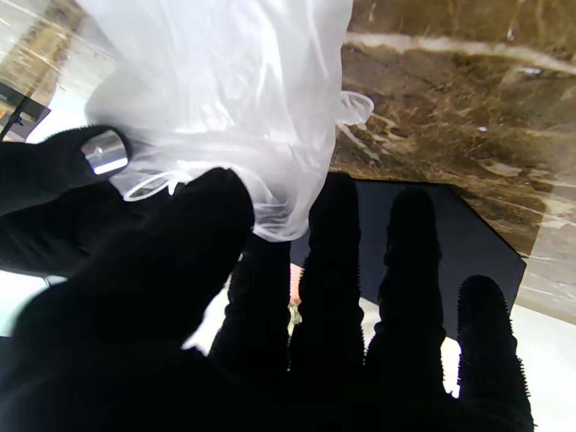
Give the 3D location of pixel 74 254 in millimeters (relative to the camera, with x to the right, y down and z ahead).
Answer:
(-103, 19, 164)

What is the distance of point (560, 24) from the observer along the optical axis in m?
0.07

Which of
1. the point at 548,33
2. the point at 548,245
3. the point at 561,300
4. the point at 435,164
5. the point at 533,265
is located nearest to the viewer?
the point at 548,33

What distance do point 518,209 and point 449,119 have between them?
0.08 metres

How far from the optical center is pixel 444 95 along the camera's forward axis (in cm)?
11.3

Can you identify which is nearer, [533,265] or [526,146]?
[526,146]

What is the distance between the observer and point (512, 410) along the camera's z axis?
0.10m

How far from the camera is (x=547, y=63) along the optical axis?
0.08 metres

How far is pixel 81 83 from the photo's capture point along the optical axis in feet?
1.05

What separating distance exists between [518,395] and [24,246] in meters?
0.21

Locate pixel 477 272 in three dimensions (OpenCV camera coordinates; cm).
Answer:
(12.1, 3.6, 20.1)

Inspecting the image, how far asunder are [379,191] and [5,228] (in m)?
0.19

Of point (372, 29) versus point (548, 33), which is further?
point (372, 29)

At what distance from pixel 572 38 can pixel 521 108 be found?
3.0 cm

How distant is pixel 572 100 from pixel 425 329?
82 millimetres

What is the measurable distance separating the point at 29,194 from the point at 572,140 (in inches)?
7.77

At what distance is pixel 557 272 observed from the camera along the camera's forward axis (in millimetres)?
232

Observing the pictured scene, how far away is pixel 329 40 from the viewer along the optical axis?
4.26 inches

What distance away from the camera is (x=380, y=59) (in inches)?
4.39

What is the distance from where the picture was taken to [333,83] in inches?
4.64

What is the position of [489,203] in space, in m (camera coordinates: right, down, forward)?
(0.112, -0.007, 0.175)

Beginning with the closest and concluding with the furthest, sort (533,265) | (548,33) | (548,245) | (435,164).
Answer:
(548,33) → (435,164) → (548,245) → (533,265)

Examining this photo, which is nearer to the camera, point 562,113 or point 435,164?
point 562,113
